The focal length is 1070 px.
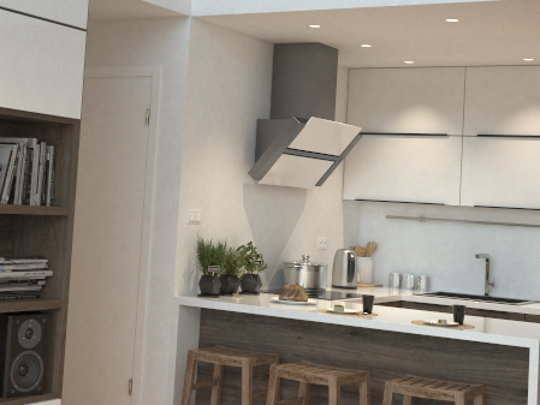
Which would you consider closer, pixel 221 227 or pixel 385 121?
pixel 221 227

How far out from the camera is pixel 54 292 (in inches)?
180

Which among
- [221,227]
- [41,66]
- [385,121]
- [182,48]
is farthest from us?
[385,121]

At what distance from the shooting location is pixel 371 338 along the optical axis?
18.2 feet

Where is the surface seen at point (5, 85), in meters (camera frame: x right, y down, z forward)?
(-1.04, -0.46, 4.13)

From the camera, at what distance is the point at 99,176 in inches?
241

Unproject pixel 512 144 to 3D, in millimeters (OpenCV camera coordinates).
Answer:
(1590, -384, 7099)

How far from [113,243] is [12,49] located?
210 cm

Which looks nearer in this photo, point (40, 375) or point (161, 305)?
point (40, 375)

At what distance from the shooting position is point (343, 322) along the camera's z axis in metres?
5.36

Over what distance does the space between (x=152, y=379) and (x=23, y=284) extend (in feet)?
5.41

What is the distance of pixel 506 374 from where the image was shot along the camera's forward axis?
17.0ft

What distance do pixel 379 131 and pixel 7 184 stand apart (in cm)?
374

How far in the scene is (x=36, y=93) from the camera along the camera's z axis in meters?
4.29

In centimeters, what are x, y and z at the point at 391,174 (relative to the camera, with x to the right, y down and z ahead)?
(84, -20, 751)

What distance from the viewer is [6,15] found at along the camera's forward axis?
411 centimetres

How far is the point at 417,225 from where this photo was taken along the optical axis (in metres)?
7.74

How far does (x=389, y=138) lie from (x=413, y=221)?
0.66 meters

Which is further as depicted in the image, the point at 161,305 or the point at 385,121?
the point at 385,121

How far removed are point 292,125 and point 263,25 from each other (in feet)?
2.04

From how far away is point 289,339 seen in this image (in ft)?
18.9

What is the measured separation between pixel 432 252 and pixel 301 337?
7.28 ft

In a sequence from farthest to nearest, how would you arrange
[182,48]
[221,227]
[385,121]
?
[385,121] → [221,227] → [182,48]
